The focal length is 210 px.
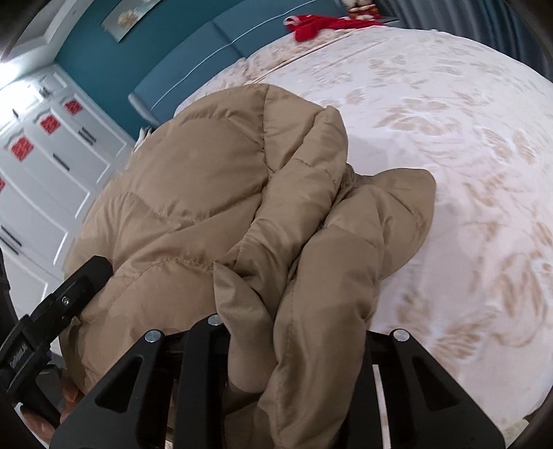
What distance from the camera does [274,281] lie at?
0.090 metres

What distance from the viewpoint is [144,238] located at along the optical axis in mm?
110

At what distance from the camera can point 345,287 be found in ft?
0.236

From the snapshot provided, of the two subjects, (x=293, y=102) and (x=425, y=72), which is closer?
(x=293, y=102)

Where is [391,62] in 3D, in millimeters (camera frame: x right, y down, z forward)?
(322, -454, 403)

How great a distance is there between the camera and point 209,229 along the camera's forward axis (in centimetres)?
11.4

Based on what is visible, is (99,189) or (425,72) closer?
(425,72)

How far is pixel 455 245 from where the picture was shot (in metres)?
0.148

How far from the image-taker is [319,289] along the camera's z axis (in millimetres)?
73

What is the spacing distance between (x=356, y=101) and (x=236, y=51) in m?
1.395

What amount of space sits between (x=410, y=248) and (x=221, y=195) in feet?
0.410

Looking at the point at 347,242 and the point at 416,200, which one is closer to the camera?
the point at 347,242

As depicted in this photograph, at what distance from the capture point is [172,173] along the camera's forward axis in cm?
12.7

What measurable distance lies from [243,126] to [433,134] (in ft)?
0.867

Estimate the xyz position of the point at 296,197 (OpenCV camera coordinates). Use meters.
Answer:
(0.011, -0.014, 0.113)

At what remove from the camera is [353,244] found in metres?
0.088

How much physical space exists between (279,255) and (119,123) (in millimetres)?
2452

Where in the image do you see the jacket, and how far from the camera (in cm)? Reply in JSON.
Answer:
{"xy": [207, 193], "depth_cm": 12.3}
